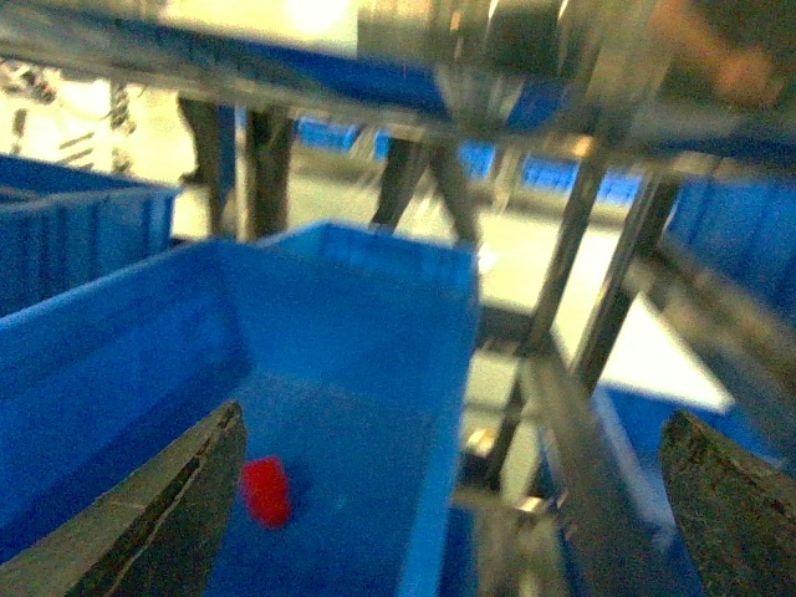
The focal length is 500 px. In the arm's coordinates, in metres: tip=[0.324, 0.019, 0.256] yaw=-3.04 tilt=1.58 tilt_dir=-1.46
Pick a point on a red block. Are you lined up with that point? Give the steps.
Red block: at (264, 489)
Going straight down, the gripper lands: below the image
Gap right in the image: about -0.106 m
Gap up in the image: about 0.216 m
Image right, in the arm's axes = (cos(yaw), sin(yaw)) = (cos(-3.04), sin(-3.04)) = (-0.995, -0.101)
Image up, in the arm's axes = (-sin(yaw), cos(yaw)) = (0.101, -0.995)
Move = gap right * image right + gap up * image up = -0.106 * (-0.995, -0.101) + 0.216 * (0.101, -0.995) = (0.127, -0.204) m
New position = tip + move = (0.324, 0.019) + (0.127, -0.204) = (0.451, -0.185) m
Distance to move = sqrt(0.127^2 + (-0.204)^2) = 0.240 m
Lined up (within 0.02 m)? 0.240 >= 0.02, so no
